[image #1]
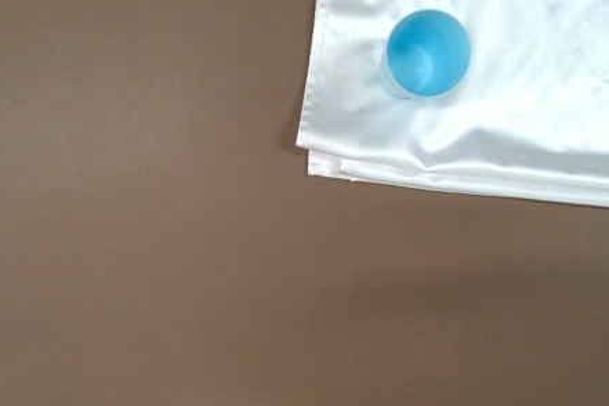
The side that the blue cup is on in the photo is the right.
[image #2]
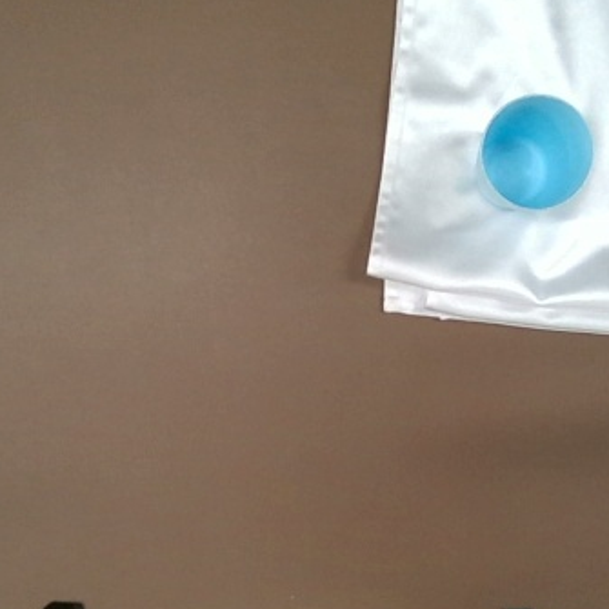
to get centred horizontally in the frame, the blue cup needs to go left.
